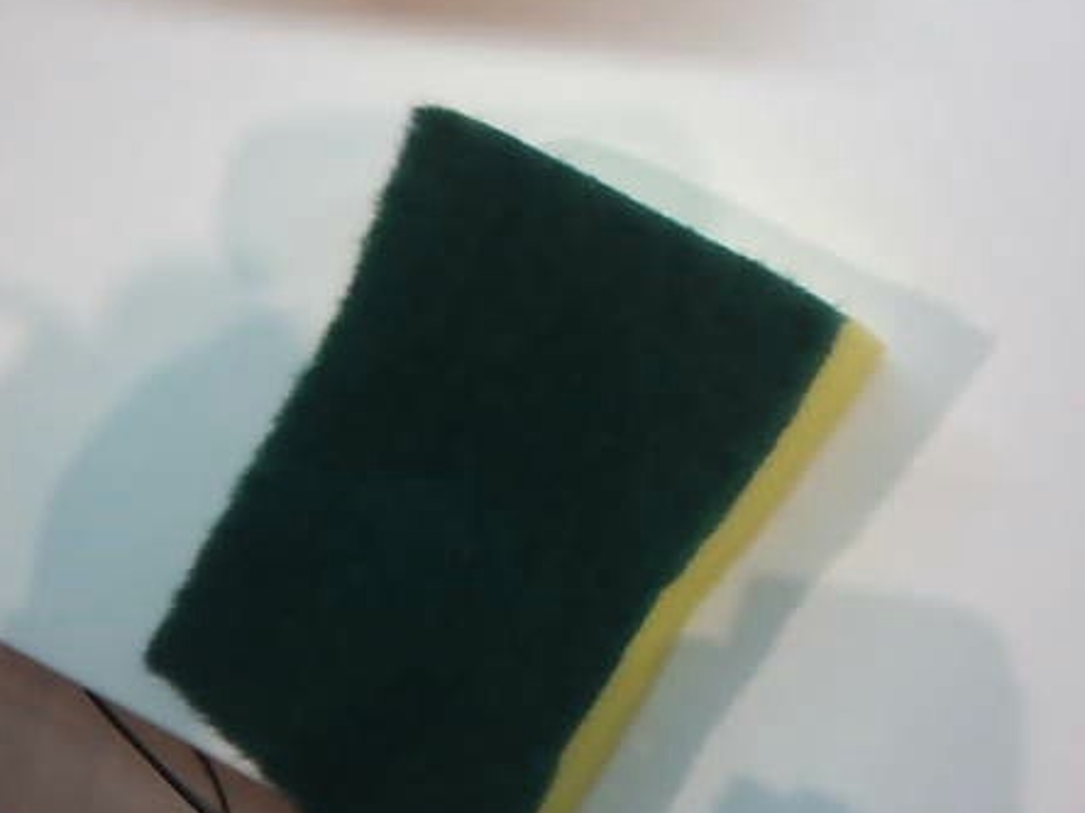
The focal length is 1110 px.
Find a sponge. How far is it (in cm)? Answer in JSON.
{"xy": [560, 399], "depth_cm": 15.2}
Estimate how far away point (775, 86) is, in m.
0.164
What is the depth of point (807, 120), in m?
0.162
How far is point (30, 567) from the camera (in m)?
0.245
